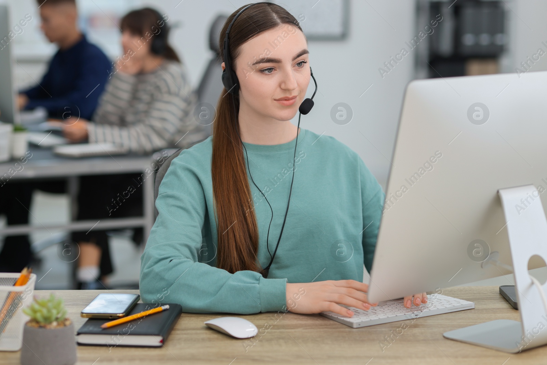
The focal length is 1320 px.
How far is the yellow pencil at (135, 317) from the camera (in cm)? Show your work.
Edge pixels: (100, 327), (169, 306)
Physical size parallel to the image plane: about 13.7 cm
Size in the image = sqrt((169 - 100)^2 + (327 - 306)^2) = 72 px
Distance from the camera = focal length * physical size / size in the image = 1320 * 13.7 / 72 = 251.2 cm
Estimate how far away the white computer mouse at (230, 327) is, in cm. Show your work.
Edge pixels: (210, 319), (256, 334)
Physical size parallel to the image plane: about 9.1 cm
Size in the image = sqrt((256 - 210)^2 + (334 - 319)^2) = 48 px
Distance from the camera = focal length * physical size / size in the image = 1320 * 9.1 / 48 = 250.2 cm
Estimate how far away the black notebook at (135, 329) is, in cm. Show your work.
Edge pixels: (83, 324), (174, 325)
Physical size parallel to the image plane: about 17.1 cm
Size in the image = sqrt((174 - 83)^2 + (325 - 324)^2) = 91 px
Distance from the camera = focal length * physical size / size in the image = 1320 * 17.1 / 91 = 248.0 cm
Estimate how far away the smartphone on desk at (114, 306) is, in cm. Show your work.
Edge pixels: (81, 316), (139, 295)
Physical size parallel to the image plane: about 12.1 cm
Size in the image = sqrt((139 - 81)^2 + (316 - 295)^2) = 62 px
Distance from the camera = focal length * physical size / size in the image = 1320 * 12.1 / 62 = 257.6 cm
